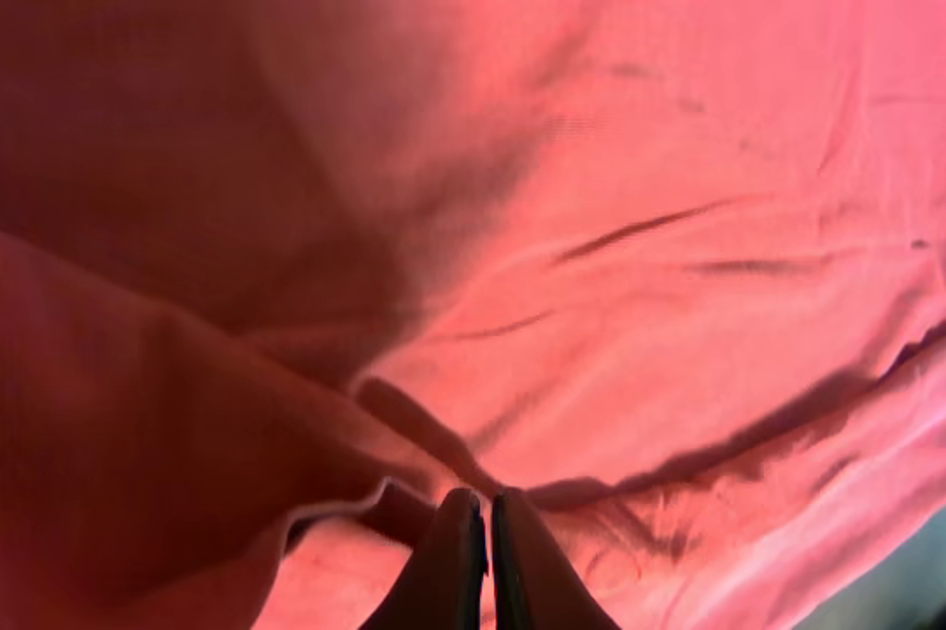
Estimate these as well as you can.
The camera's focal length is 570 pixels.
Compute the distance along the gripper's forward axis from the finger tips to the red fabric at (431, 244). I'd say 50 mm.
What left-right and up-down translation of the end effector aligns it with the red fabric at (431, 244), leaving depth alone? Roughly 12 mm left and 31 mm up.
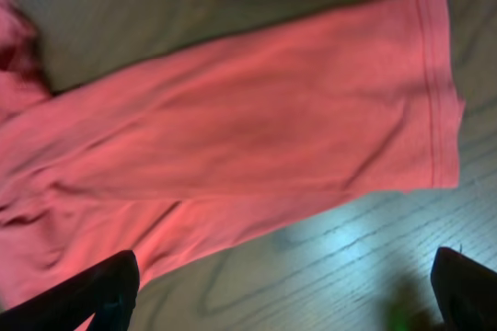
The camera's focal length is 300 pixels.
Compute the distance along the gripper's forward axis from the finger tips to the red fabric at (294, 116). I'd say 187 mm.
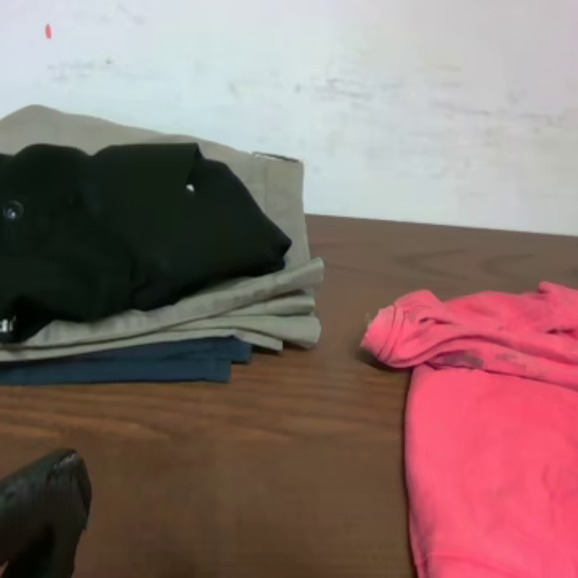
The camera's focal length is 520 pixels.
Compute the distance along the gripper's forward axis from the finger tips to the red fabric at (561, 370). I'd say 253 mm.
